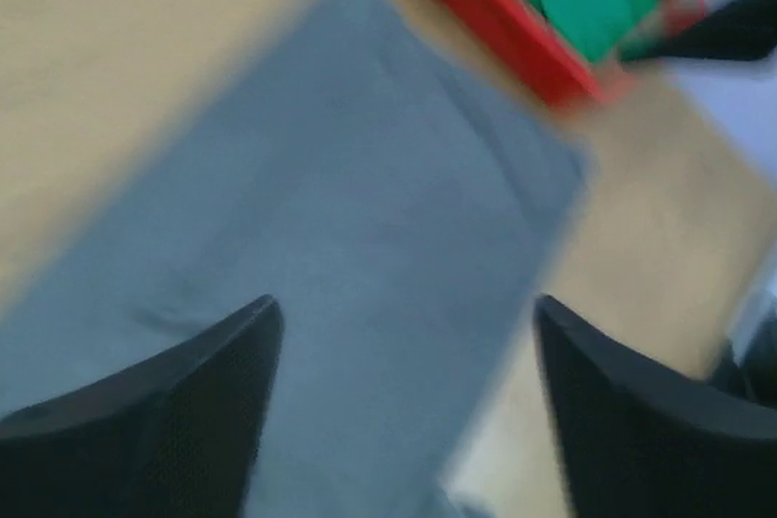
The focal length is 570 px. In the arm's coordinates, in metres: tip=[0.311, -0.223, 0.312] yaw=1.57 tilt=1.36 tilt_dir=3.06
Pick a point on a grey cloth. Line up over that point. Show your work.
Grey cloth: pixel (361, 184)
Going straight down, the gripper lands at: (269, 441)
Error right in the image ≈ 0.053 m
Error up in the image ≈ 0.217 m
Image right, in the arm's axes = (cos(yaw), sin(yaw)) = (cos(1.57), sin(1.57)) = (0.001, 1.000)
Image up, in the arm's axes = (-sin(yaw), cos(yaw)) = (-1.000, 0.001)
Move = error right * image right + error up * image up = 0.053 * (0.001, 1.000) + 0.217 * (-1.000, 0.001) = (-0.217, 0.053) m
Target = tip + move = (0.311, -0.223) + (-0.217, 0.053) = (0.094, -0.170) m
Length of the move = sqrt((-0.217)^2 + 0.053^2) = 0.223 m
Lined up to begin with (within 0.02 m)? 0.223 >= 0.02, so no
